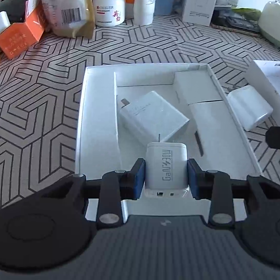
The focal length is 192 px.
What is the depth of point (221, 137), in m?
0.20
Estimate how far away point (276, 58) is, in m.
0.42
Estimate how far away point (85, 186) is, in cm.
8.8
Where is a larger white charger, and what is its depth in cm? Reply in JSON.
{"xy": [153, 116], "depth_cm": 20.9}
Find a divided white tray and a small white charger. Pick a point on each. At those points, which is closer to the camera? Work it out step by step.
Divided white tray: at (97, 103), depth ≈ 20.7 cm
Small white charger: at (166, 165), depth ≈ 13.0 cm
Depths: 13.0 < 20.7
Closer: small white charger
